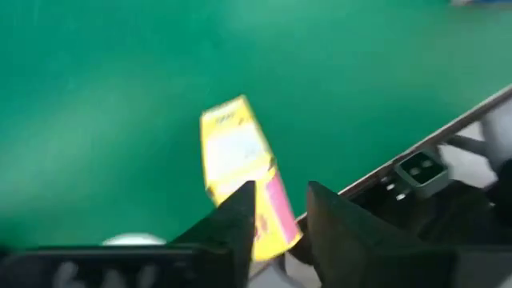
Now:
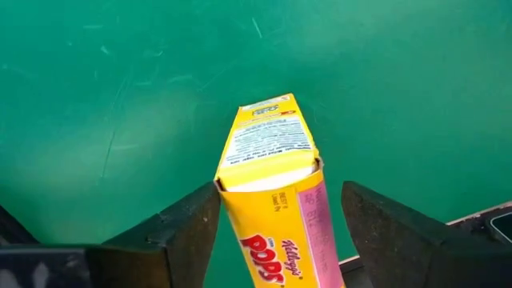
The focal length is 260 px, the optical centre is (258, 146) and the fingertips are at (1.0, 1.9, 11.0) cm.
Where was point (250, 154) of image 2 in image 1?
[227, 160]
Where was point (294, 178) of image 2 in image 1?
[258, 176]
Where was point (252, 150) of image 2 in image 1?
[227, 157]
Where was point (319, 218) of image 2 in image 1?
[278, 195]
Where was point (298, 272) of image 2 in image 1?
[269, 231]
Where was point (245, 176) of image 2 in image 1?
[228, 178]
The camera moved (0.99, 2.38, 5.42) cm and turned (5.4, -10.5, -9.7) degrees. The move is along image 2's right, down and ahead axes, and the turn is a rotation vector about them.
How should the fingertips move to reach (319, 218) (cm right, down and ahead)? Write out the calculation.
In image 1: (278, 195)
Lens distortion: small, but the point shifts too little to triangulate reliably
Depth ≈ 10.0 cm
Right of the camera = (x - centre x) * depth / focal length = (319 - 258) * 10.0 / 260 = 2.3 cm
Down from the camera = (y - centre y) * depth / focal length = (218 - 146) * 10.0 / 260 = 2.8 cm
From the fingertips = (right, down, depth) - fingertips = (2.3, 2.8, 10.0) - (1.0, 1.9, 11.0) = (1.3, 0.9, -1.0) cm
Would the fingertips close on that exact spot? yes
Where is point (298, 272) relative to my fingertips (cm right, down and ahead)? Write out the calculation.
In image 1: (269, 231)
Lens distortion: small
Corrected for the turn = (269, 231) rotated by (-5.4, 10.5, 9.7) degrees = (301, 266)
Shift in y = 266 - 272 = -6 px, too small to triangulate
Depth ≈ 10.6 cm
Right of the camera = (x - centre x) * depth / focal length = (298 - 258) * 10.6 / 260 = 1.6 cm
Down from the camera = (y - centre y) * depth / focal length = (272 - 146) * 10.6 / 260 = 5.1 cm
From the fingertips = (right, down, depth) - fingertips = (1.6, 5.1, 10.6) - (1.0, 1.9, 11.0) = (0.6, 3.2, -0.4) cm
Would the fingertips close on that exact spot? no
